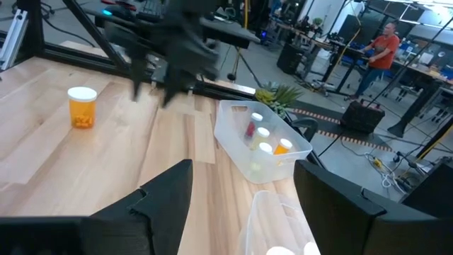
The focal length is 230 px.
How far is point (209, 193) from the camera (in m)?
0.39
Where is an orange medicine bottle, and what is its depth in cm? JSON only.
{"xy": [82, 95], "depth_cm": 39.5}
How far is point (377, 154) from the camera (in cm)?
313.0
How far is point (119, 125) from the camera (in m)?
0.46
